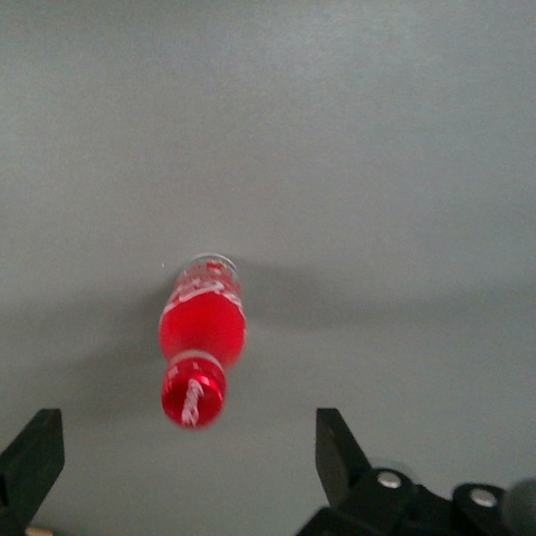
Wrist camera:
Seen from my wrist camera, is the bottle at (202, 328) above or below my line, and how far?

1.7 centimetres up

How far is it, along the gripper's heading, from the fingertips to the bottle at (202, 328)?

5.7 centimetres

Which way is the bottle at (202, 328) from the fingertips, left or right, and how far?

0.5 centimetres to the right

